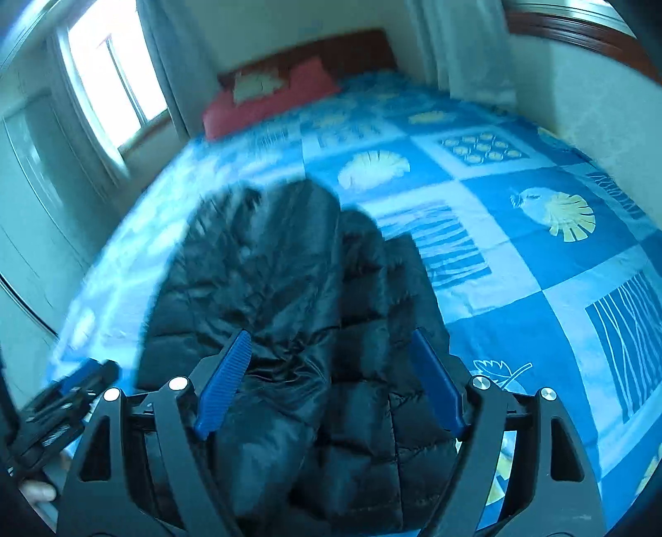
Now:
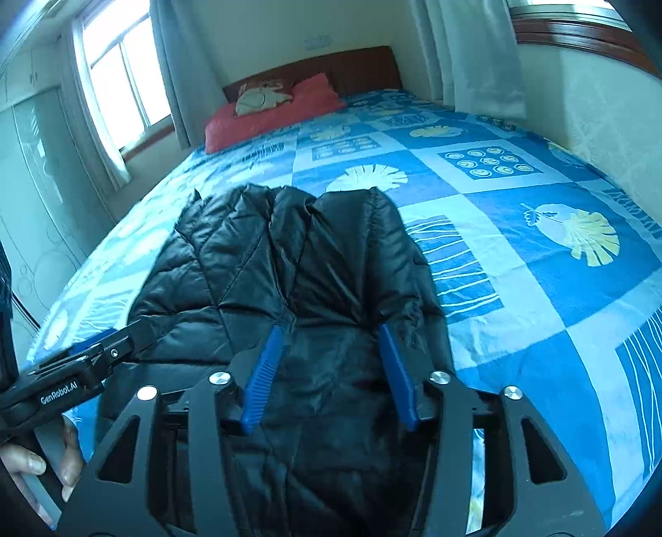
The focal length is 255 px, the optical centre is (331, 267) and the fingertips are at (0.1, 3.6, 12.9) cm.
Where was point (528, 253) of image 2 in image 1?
[512, 230]
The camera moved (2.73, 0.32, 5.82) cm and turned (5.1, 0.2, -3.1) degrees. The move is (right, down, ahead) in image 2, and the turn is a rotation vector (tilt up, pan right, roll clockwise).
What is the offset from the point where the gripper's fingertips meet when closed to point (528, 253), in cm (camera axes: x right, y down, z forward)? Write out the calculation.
Same point in image 1: (512, 230)
Lens distortion: large, but it has little effect on this depth
With the camera's turn undone = (512, 230) rotated by (-5.1, -0.2, 3.1) degrees = (510, 263)
Parallax in x = 510 − 528 = -18 px
Pixels from centre = 510 − 331 = 179 px
Depth = (focal length × move right − pixels from centre × move ahead) ÷ parallax = (255 × 2.73 − 179 × 5.82) ÷ (-18) = (696.15 − 1041.78) ÷ (-18) = -345.63 ÷ (-18) = 19.2 cm
Right of the camera ≈ 19.1 cm
Down from the camera ≈ -1.4 cm
From the fingertips = (right, down, depth) − fingertips = (19.1, -1.4, 19.2) − (0.1, 3.6, 12.9) = (19.0, -5.0, 6.3) cm
Between the fingers? no
